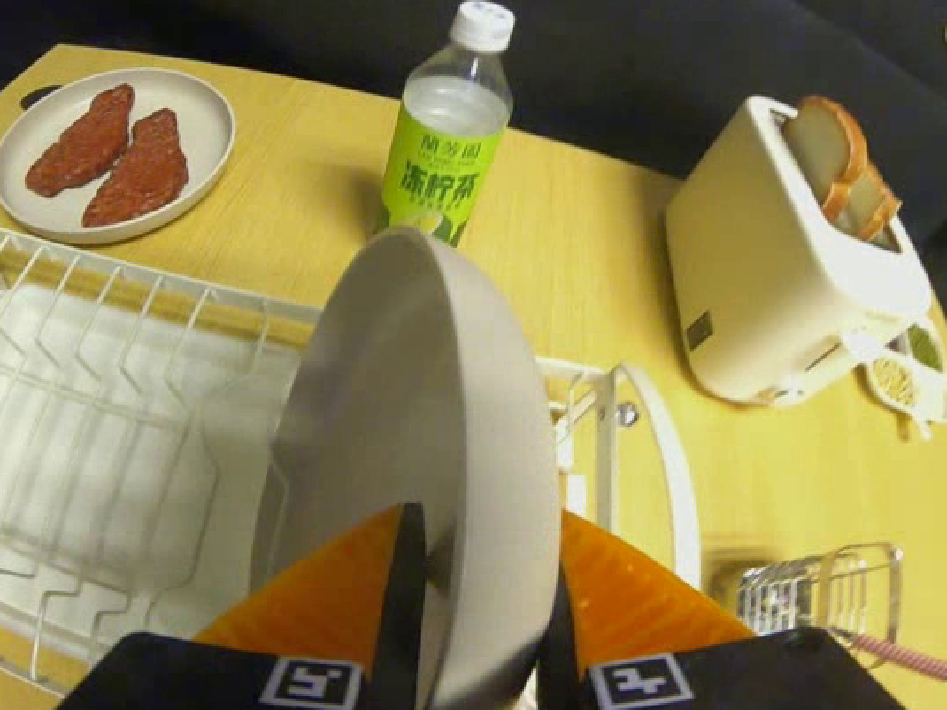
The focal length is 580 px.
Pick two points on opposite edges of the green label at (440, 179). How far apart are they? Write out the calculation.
Physical span ≈ 5.7 cm
Edge pixels: (386, 165), (480, 189)
Span in the image = √((480 − 386)² + (189 − 165)²) = 97 px
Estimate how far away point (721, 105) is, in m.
0.59
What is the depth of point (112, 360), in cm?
28.9
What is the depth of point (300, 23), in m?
0.51
